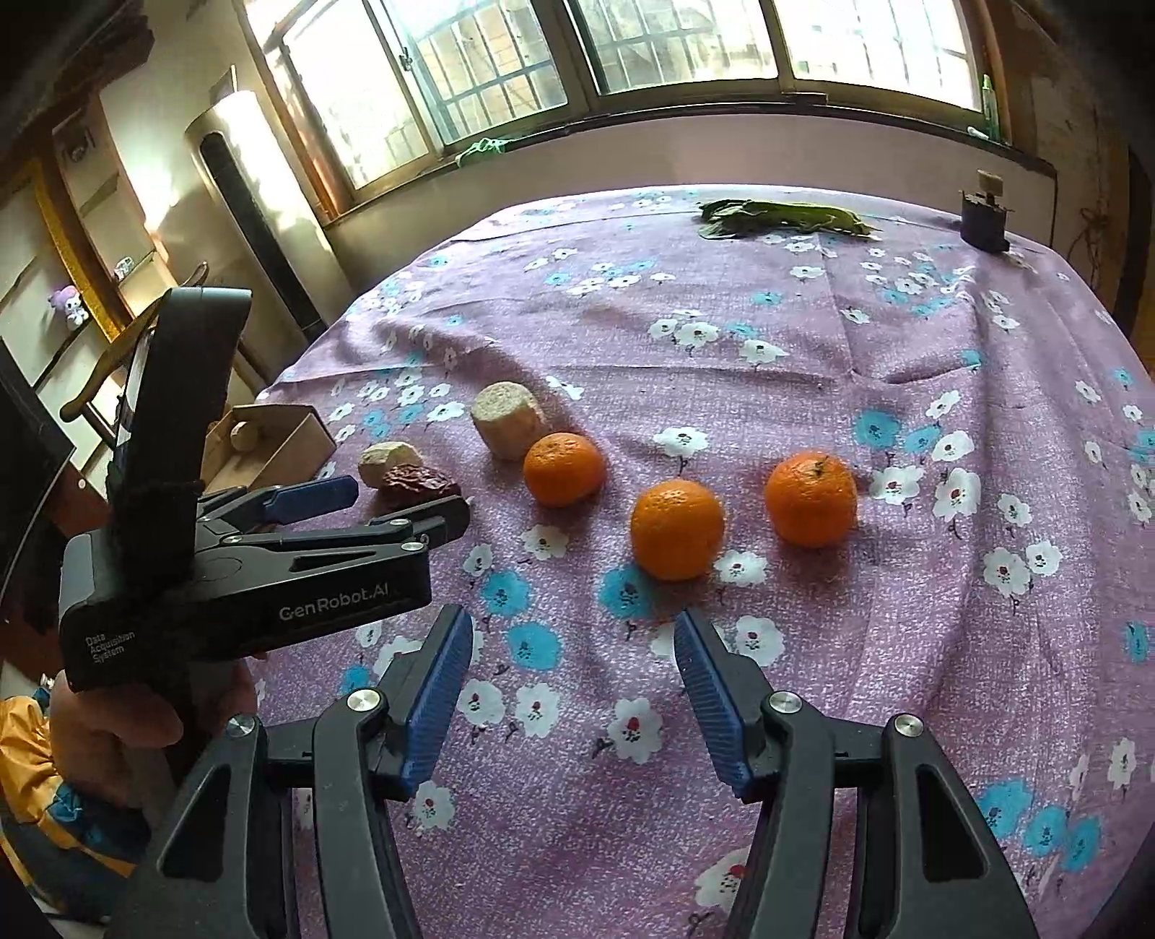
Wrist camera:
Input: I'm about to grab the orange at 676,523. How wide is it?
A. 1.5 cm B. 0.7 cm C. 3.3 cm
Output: C
